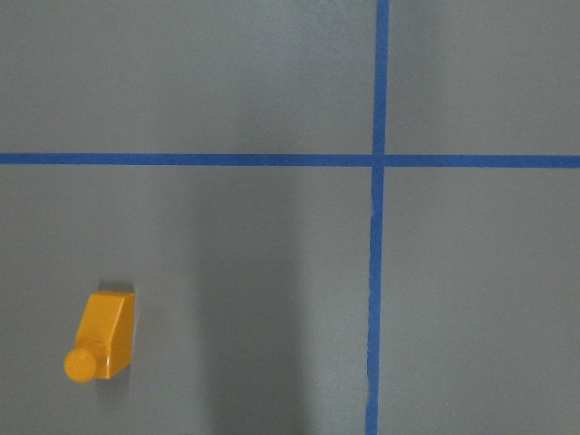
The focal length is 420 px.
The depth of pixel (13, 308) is 0.380 metres.
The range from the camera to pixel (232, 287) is 0.360 metres.
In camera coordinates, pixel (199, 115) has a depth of 0.360 metres.
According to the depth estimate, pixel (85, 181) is 0.371 metres from the camera.
